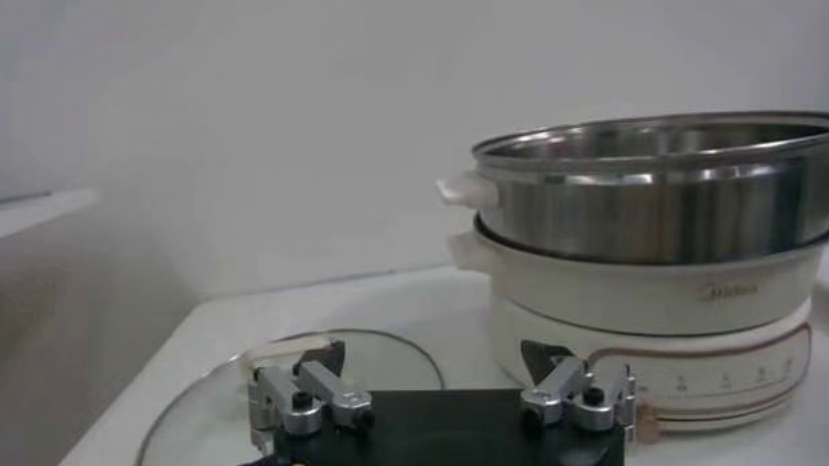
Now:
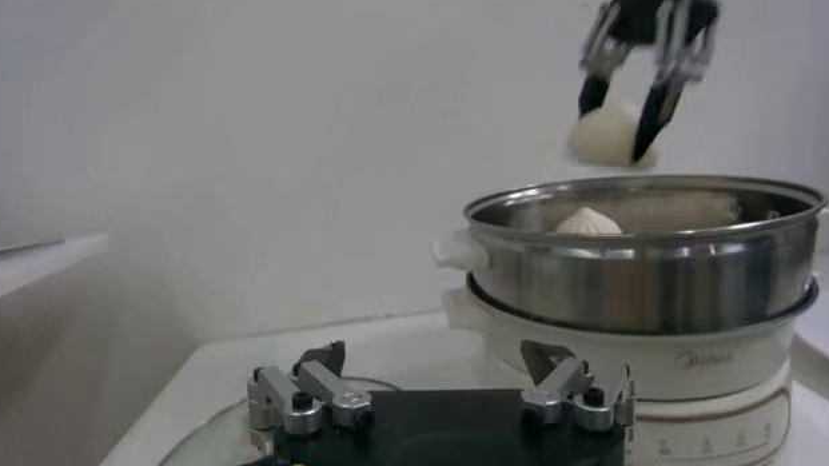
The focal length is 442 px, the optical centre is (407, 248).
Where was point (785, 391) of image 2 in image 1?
[807, 326]
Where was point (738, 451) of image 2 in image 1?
[758, 387]
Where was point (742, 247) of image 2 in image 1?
[770, 169]
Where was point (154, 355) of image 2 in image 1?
[154, 316]
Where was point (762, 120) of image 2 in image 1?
[781, 62]
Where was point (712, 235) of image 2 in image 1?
[737, 156]
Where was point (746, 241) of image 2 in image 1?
[775, 162]
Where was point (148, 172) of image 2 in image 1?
[139, 126]
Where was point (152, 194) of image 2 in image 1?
[144, 148]
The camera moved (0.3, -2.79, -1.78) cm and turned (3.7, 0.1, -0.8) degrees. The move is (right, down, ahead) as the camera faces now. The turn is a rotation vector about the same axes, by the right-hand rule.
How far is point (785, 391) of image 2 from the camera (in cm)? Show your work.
Same point in image 1: (807, 326)
Lens distortion: small
Corrected for the turn = (807, 326) rotated by (-3.7, -0.1, 0.8) degrees = (810, 361)
Parallax in y = 361 - 391 = -30 px
Pixels from centre = 361 - 248 = 113 px
Depth = (focal length × move down - pixels from centre × move ahead) / parallax = (442 × (-2.79) - 113 × (-1.78)) / (-30) = (-1233.18 - (-201.14)) / (-30) = -1032.04 / (-30) = 34.4 cm
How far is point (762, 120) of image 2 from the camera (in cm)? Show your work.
Same point in image 1: (781, 62)
Lens distortion: small
Corrected for the turn = (781, 62) rotated by (-3.7, -0.1, 0.8) degrees = (773, 100)
Parallax in y = 100 - 120 = -20 px
Pixels from centre = 100 - 248 = -148 px
Depth = (focal length × move down - pixels from centre × move ahead) / parallax = (442 × (-2.79) - (-148) × (-1.78)) / (-20) = (-1233.18 - 263.44) / (-20) = -1496.62 / (-20) = 74.8 cm
